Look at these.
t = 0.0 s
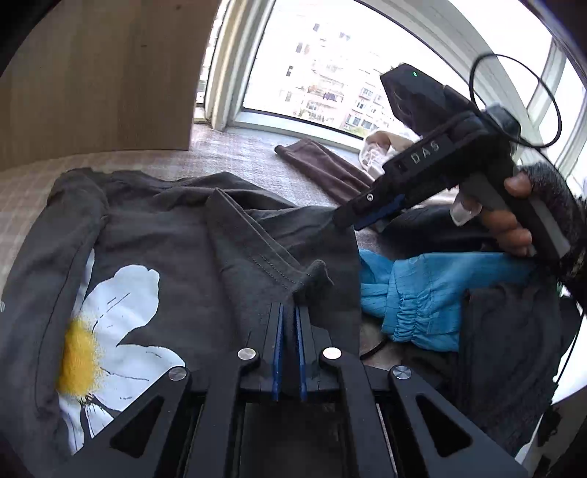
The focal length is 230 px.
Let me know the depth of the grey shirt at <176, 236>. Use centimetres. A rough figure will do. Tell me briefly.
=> Depth: 17 cm.
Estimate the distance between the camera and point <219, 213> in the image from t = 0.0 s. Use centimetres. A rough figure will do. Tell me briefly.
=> About 18 cm.
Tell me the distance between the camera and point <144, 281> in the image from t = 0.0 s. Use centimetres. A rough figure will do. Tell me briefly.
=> About 14 cm.
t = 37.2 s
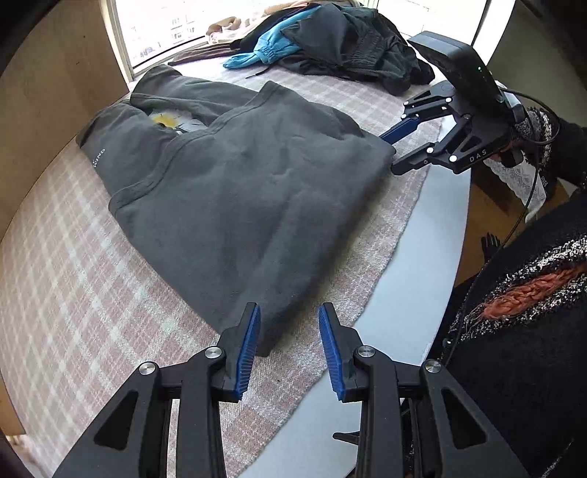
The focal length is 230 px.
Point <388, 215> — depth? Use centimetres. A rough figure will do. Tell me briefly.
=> Somewhere near 19 cm.
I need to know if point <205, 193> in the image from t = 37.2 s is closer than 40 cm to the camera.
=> yes
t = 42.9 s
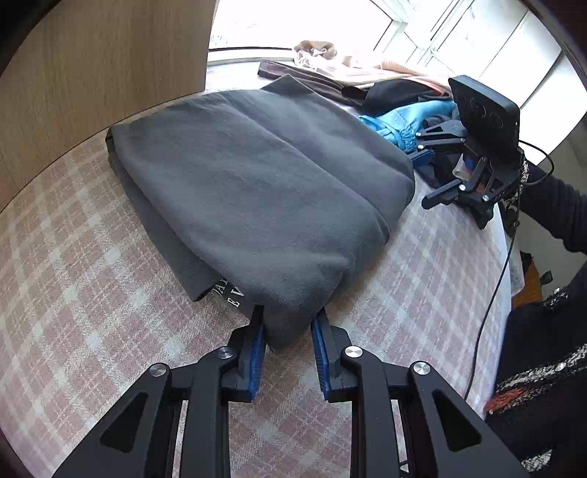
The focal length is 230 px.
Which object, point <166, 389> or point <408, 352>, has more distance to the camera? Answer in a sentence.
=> Point <408, 352>, it's more distant.
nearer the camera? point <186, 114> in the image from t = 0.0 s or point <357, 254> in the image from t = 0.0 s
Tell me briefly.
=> Point <357, 254> in the image from t = 0.0 s, it seems.
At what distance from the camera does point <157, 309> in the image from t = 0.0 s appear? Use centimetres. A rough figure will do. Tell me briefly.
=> Somewhere near 13 cm.
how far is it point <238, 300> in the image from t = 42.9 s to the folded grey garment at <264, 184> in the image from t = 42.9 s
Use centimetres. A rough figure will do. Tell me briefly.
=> About 8 cm apart.
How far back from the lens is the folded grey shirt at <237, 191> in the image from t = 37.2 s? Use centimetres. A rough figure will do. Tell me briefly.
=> Maybe 17 cm.
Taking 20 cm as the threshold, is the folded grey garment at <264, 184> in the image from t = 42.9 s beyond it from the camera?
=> no
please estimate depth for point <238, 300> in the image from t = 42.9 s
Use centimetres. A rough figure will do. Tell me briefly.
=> Close to 13 cm.
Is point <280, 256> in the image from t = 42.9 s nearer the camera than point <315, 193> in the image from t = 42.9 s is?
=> yes
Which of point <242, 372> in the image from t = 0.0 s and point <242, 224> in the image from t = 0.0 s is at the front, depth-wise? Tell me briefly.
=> Point <242, 372> in the image from t = 0.0 s, it seems.
